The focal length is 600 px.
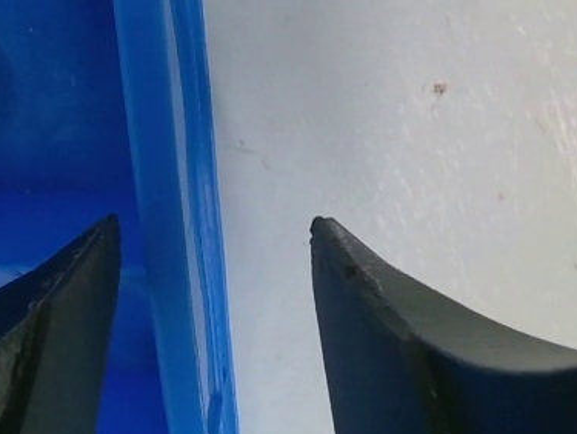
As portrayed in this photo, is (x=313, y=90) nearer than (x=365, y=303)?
No

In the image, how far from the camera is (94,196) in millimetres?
217

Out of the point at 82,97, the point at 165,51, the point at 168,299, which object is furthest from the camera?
the point at 82,97

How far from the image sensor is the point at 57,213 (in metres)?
0.199

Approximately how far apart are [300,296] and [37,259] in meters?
0.107

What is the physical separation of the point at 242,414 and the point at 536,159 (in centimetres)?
15.5

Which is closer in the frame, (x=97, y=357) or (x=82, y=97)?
(x=97, y=357)

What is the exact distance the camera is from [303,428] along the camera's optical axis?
0.266 metres

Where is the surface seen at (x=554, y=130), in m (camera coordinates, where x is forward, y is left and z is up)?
(0.213, -0.090, 0.030)

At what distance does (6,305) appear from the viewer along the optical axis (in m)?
0.090

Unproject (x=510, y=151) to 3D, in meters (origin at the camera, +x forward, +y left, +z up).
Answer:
(0.216, -0.076, 0.023)

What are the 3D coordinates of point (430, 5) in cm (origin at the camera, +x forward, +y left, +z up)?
(19.5, -4.6, 6.9)

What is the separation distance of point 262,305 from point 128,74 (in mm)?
139

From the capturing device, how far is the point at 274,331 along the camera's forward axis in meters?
0.245

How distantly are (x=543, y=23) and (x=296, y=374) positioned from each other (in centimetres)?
16.0

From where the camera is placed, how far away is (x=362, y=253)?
121 mm

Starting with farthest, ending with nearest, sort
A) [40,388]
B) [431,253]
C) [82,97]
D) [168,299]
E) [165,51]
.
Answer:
[431,253] > [82,97] > [168,299] > [165,51] > [40,388]

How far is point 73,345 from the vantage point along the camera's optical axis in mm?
104

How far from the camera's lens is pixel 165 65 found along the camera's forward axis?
118mm

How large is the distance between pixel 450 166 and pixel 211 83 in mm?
89

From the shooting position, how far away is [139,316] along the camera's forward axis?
23.9 centimetres

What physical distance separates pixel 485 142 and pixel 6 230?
0.532 feet

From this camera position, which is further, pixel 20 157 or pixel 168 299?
pixel 20 157
